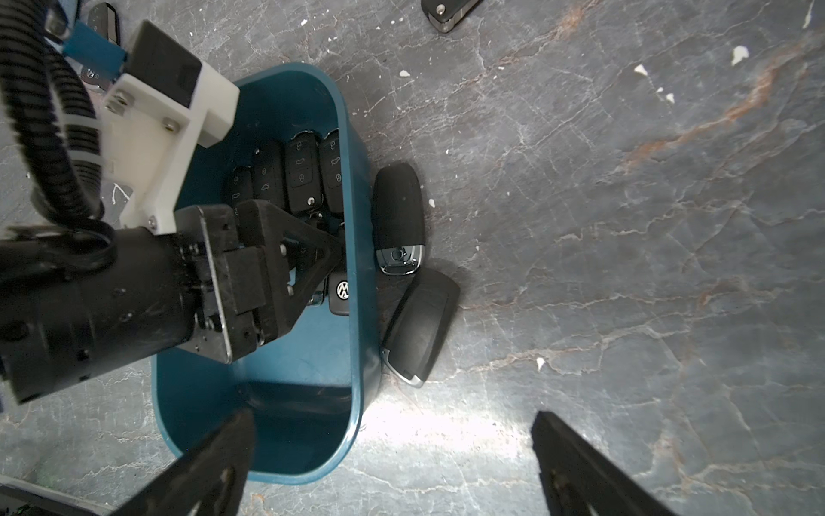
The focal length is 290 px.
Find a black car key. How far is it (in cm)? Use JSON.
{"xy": [305, 196], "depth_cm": 23.4}
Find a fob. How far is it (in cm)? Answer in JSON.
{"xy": [396, 190], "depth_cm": 21.4}
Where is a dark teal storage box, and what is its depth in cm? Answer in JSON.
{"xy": [307, 380], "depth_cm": 23.8}
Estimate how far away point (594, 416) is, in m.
0.18
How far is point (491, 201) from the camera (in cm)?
20.7
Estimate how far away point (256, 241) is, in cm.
14.5
